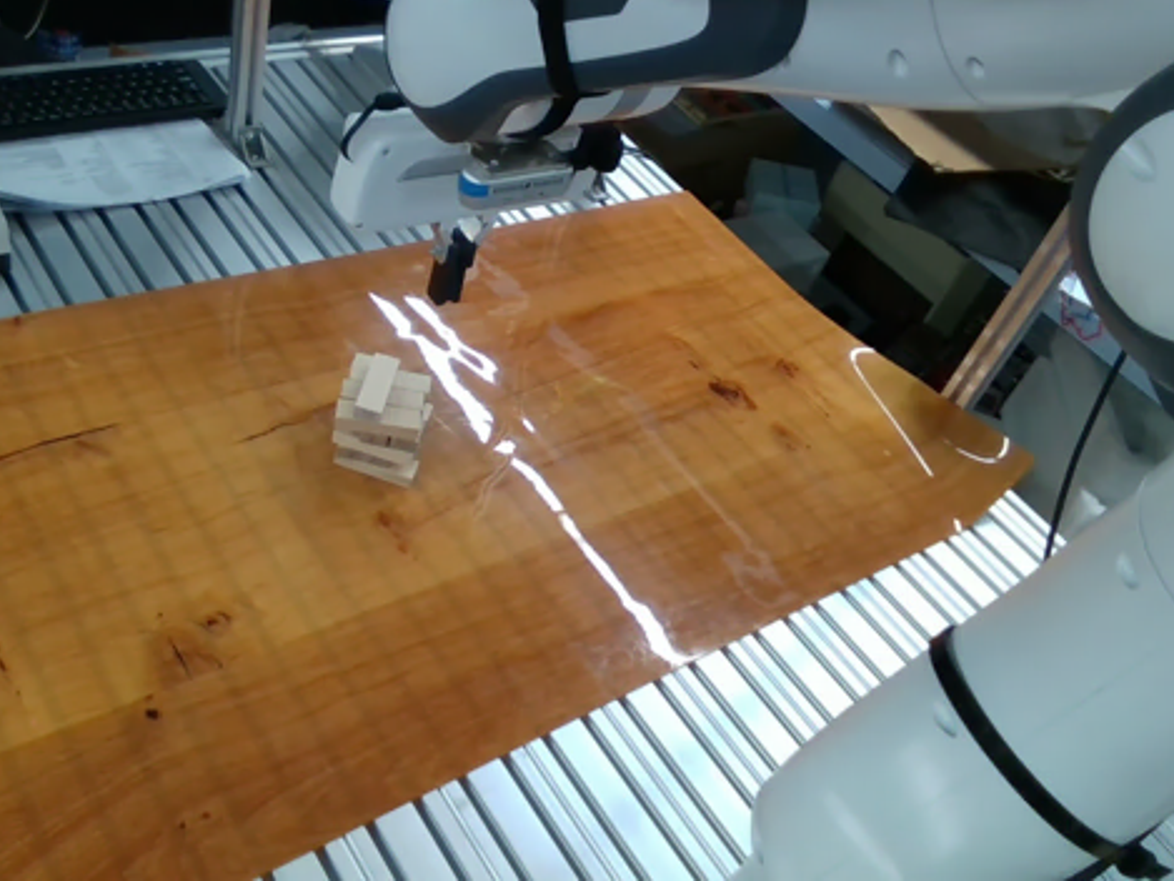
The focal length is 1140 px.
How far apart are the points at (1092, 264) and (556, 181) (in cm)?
52.4
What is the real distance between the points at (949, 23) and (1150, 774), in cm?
29.4
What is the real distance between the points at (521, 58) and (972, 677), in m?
0.34
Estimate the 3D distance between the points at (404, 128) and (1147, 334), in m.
0.50
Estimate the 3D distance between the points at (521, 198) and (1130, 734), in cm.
53.7
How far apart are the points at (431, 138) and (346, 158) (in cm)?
5.6
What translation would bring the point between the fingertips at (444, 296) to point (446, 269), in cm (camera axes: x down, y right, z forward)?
-1.6, 0.5, -3.4
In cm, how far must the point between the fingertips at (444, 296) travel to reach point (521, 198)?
10.5
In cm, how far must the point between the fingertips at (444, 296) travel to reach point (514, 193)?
10.8
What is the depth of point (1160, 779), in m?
0.43
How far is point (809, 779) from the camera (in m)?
0.51
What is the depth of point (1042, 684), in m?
0.45
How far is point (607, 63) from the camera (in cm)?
50.5
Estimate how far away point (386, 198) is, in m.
0.75
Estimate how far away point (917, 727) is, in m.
0.49
